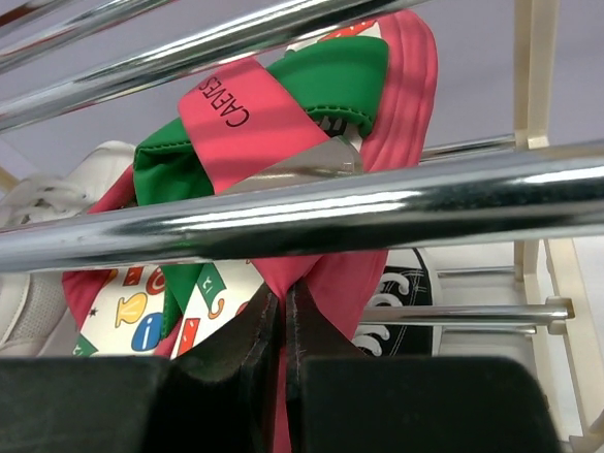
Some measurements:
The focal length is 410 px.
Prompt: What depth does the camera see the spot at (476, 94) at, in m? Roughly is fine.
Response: 0.36m.

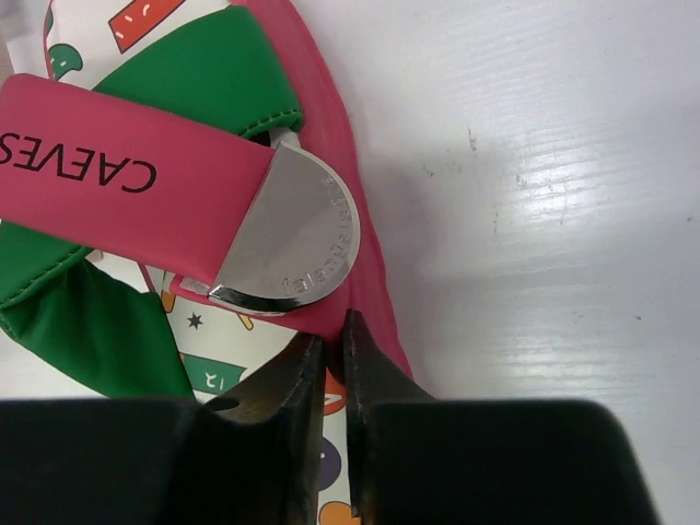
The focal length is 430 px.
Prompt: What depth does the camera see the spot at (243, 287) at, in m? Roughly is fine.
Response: 0.11m.

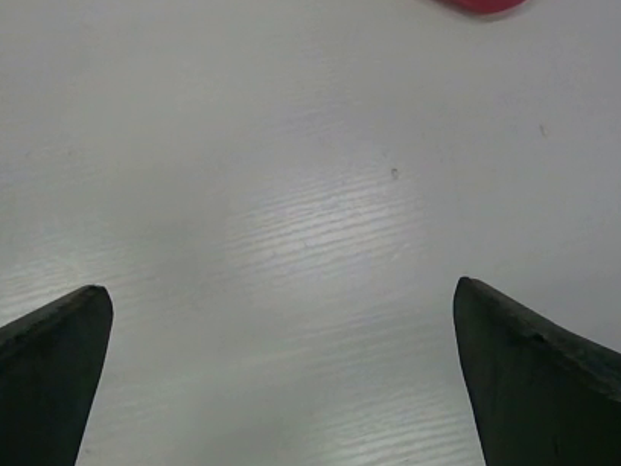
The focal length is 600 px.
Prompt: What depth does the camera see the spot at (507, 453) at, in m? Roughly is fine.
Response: 0.11m.

